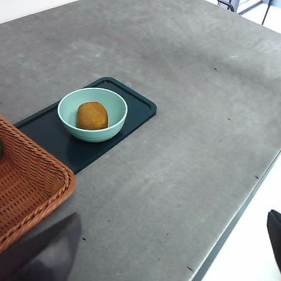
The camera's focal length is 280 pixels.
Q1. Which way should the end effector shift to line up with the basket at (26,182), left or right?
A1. Pretty sure it's left.

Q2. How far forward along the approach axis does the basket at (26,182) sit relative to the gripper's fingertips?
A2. Roughly 300 mm.

